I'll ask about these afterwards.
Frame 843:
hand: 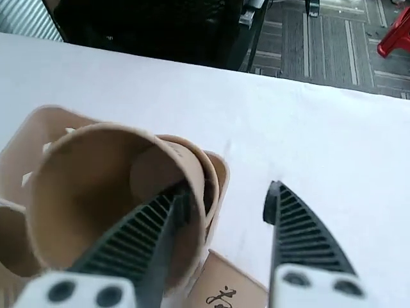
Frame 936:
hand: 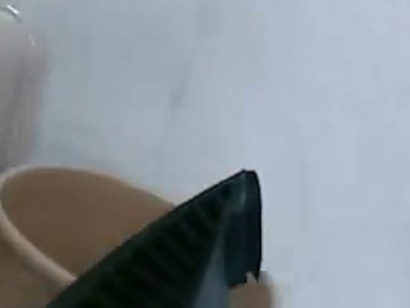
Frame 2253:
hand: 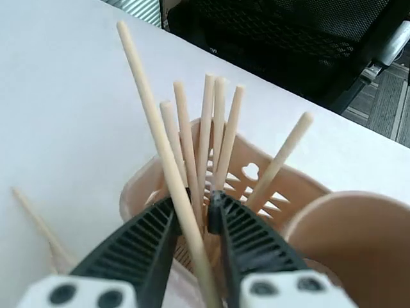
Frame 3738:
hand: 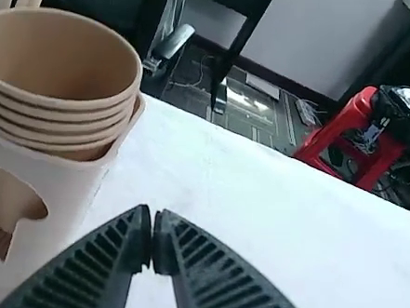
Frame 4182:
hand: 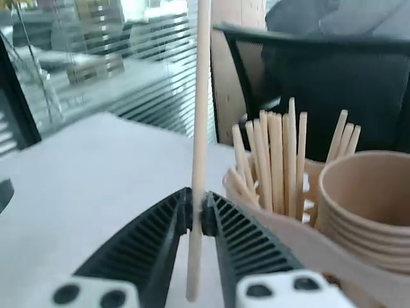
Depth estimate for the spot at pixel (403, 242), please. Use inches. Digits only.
6.0
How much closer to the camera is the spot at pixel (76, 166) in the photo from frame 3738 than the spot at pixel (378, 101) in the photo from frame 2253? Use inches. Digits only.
47.7
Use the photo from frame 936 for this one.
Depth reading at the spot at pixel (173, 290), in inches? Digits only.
4.2
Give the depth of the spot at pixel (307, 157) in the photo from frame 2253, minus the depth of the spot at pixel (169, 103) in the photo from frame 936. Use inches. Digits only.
5.1
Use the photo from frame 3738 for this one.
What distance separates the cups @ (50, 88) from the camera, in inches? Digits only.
8.8
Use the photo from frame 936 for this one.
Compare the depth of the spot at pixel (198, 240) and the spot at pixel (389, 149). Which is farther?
spot at pixel (389, 149)
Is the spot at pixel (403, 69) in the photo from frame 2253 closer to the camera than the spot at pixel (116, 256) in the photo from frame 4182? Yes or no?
no
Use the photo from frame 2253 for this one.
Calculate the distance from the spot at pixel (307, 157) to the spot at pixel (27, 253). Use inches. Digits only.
12.2
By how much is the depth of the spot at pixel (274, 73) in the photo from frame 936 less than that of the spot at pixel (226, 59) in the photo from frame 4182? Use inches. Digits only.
28.0
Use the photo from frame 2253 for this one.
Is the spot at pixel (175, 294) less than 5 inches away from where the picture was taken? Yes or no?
no
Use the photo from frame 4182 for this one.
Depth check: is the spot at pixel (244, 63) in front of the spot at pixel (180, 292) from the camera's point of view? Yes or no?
no
